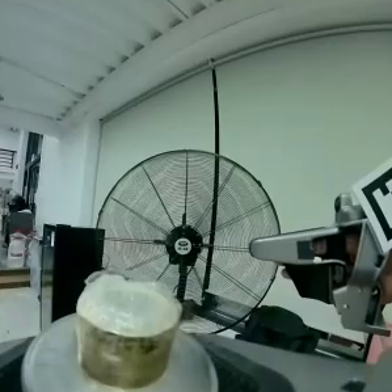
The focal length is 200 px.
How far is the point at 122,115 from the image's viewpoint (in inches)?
94.63

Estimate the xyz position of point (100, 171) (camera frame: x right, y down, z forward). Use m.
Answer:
(-1.268, -0.387, 2.521)

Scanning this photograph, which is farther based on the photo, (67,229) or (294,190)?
(294,190)

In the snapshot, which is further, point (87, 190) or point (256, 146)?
point (87, 190)

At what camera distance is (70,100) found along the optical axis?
8.254 ft

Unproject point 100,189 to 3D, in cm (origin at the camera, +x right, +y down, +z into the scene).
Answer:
(-125.8, -12.6, 247.4)

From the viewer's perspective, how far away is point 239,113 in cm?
166.4

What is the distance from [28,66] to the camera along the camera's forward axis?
5.406 ft

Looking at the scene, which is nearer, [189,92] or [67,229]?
[67,229]

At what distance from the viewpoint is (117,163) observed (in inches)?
92.31

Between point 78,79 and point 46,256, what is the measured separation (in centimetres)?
227.0

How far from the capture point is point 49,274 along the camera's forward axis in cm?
109.4

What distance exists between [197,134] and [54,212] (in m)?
2.762

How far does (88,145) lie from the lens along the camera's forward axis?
2.471 meters

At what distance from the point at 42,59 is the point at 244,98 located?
2132 millimetres

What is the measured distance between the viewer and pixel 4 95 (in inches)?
75.75

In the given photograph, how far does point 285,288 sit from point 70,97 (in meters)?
3.367

